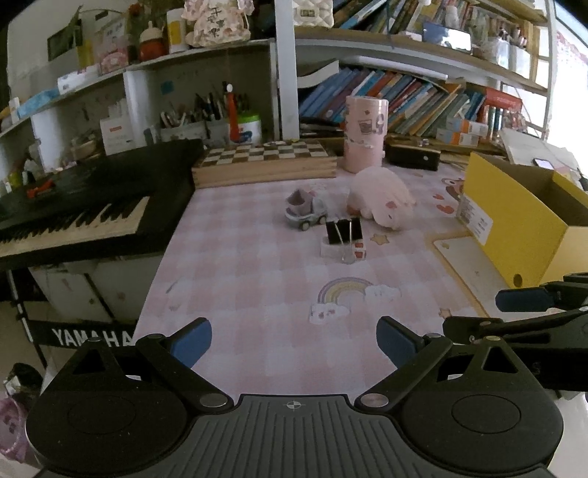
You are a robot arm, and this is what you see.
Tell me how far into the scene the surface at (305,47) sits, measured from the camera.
Approx. 26.2 in
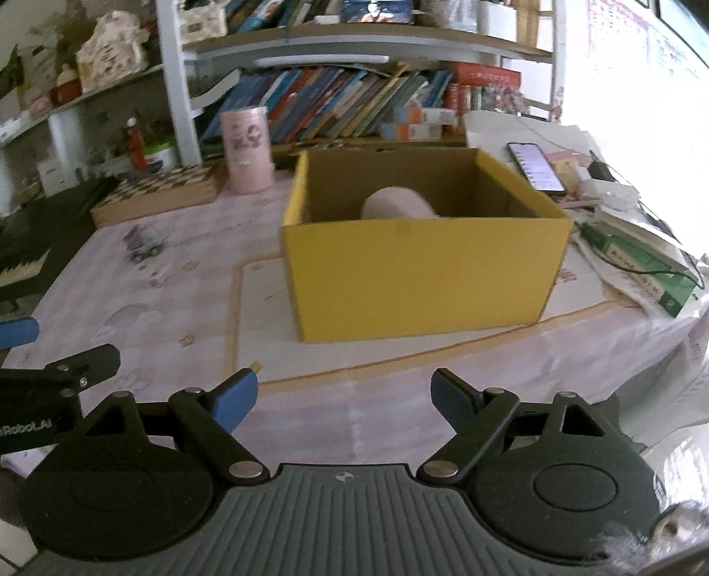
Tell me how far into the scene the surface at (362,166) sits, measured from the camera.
Approx. 15.5 in
